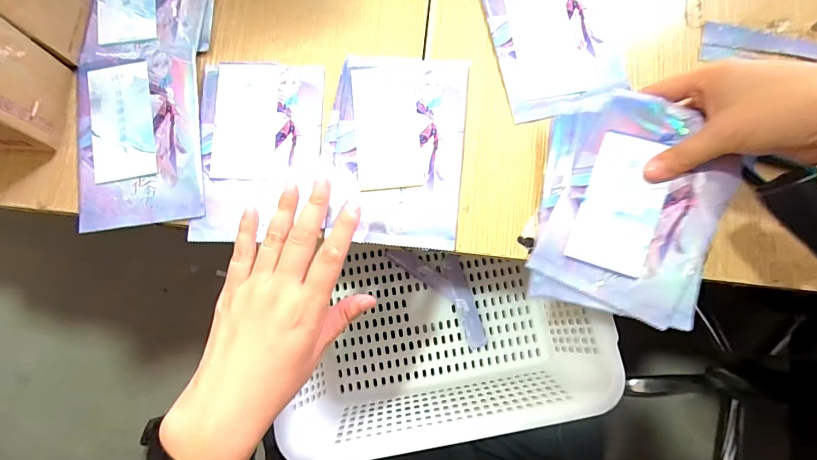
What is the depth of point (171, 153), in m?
0.370
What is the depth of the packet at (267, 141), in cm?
37.4
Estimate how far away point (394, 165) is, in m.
0.364
